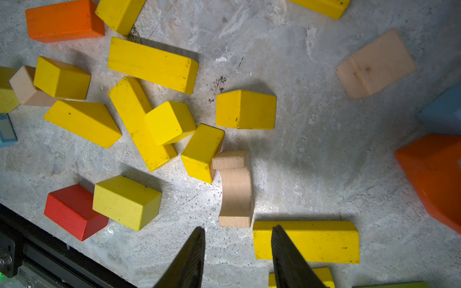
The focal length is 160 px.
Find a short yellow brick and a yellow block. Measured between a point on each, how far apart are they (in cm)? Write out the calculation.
Short yellow brick: at (85, 118), depth ~ 16.5 cm
Yellow block: at (154, 65), depth ~ 15.4 cm
Difference across the image ~ 8.8 cm
Depth difference = 16.5 - 15.4 = 1.1 cm
Total distance = sqrt(difference across the image**2 + depth difference**2) = sqrt(8.8**2 + 1.1**2) = 8.9 cm
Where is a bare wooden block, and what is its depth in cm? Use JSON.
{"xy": [381, 63], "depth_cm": 10.9}
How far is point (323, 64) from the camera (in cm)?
14.0
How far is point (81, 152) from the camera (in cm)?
20.1
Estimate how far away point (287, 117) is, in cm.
15.1
